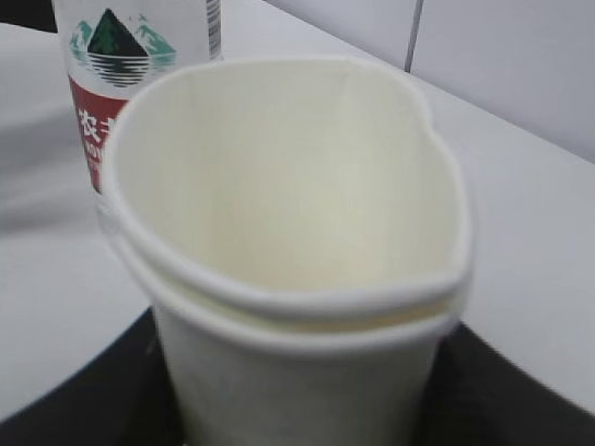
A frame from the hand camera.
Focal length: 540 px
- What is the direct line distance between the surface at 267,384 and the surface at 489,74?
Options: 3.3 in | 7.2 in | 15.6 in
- 15.6 in
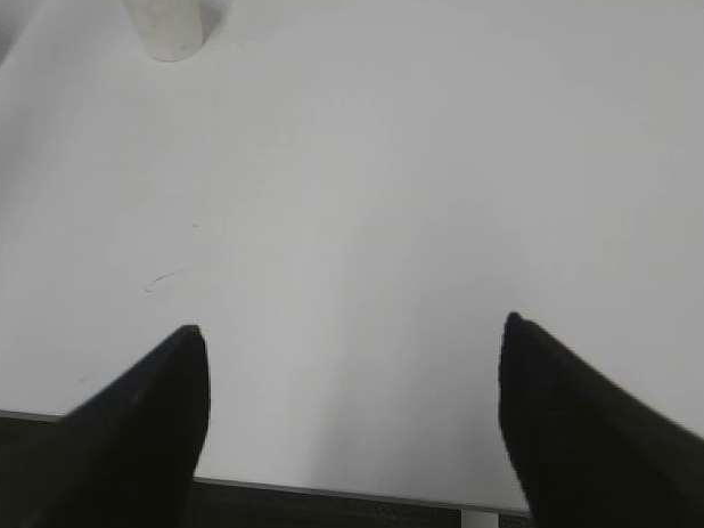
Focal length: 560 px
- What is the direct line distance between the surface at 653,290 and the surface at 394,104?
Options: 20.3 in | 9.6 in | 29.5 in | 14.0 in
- 9.6 in
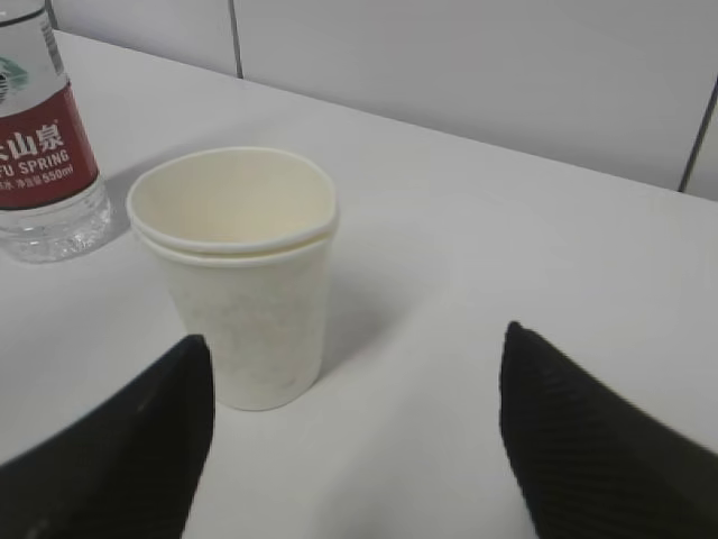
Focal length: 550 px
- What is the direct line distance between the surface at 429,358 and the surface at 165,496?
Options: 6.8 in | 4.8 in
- 6.8 in
